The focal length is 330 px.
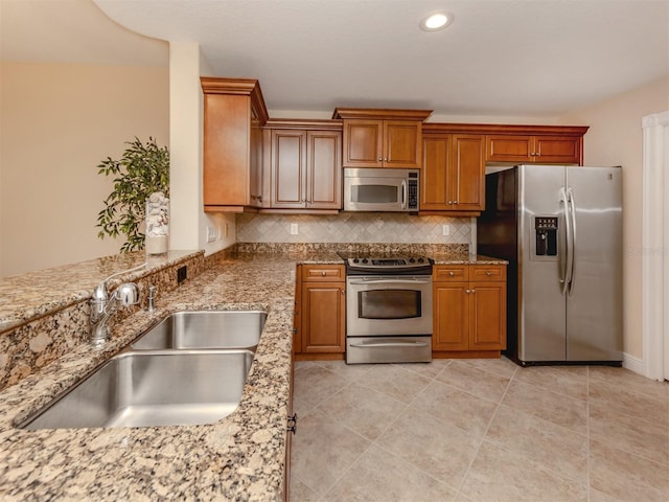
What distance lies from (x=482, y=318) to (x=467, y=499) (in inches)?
69.2

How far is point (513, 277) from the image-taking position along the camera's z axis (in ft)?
9.53

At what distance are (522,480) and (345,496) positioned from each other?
849mm

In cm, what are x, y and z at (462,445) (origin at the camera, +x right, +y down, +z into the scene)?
(71, 107, 181)

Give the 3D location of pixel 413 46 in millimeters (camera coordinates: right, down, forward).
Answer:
(522, -1350, 2156)

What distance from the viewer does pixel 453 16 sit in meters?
1.84

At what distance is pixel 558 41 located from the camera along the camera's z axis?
2076 millimetres

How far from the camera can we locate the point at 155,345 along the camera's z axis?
120 cm

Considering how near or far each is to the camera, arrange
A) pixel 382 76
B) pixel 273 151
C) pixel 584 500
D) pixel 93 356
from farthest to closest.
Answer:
pixel 273 151 > pixel 382 76 > pixel 584 500 > pixel 93 356

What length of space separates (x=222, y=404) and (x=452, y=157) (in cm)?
303

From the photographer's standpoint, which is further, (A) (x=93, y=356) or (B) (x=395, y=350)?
(B) (x=395, y=350)

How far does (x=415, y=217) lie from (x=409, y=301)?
1.05 metres

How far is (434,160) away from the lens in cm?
321

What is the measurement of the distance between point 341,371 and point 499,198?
84.5 inches

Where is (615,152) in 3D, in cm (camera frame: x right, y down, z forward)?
(250, -88, 291)

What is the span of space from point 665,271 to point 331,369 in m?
2.77

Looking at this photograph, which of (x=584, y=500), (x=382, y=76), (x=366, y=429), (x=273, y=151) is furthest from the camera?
(x=273, y=151)

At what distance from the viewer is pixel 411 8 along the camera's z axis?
5.85ft

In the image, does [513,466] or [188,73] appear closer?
[513,466]

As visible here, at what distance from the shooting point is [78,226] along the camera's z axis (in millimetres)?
2762

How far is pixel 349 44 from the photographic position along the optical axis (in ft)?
6.97

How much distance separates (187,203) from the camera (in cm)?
219

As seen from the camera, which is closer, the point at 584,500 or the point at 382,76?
the point at 584,500
